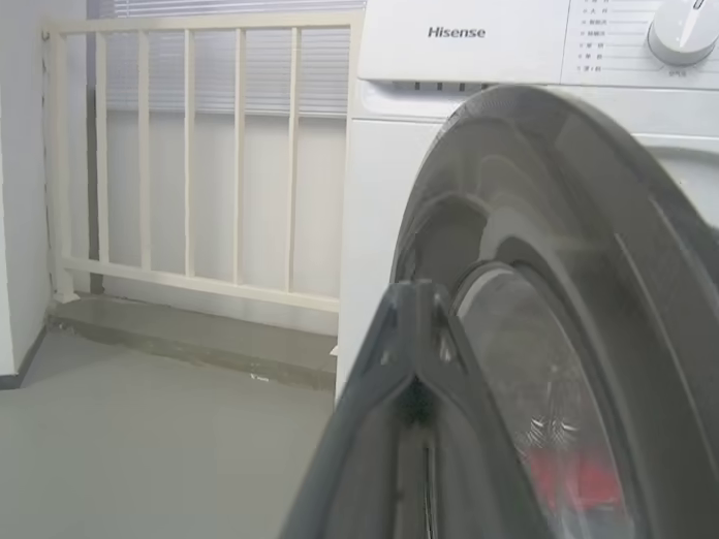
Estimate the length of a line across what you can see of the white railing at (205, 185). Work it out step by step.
True span: about 74.1 cm
Opposite edges: (202, 16), (207, 293)
Apparent span = sqrt((207 - 202)^2 + (293 - 16)^2) = 277 px
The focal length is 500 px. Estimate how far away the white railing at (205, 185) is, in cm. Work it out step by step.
Distance = focal length * true span / apparent span = 500 * 74.1 / 277 = 133.8 cm
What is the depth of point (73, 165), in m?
1.47
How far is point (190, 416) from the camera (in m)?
1.17
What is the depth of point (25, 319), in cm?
133.8
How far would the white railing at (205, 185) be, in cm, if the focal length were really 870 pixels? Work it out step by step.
Distance = focal length * true span / apparent span = 870 * 74.1 / 277 = 232.7 cm
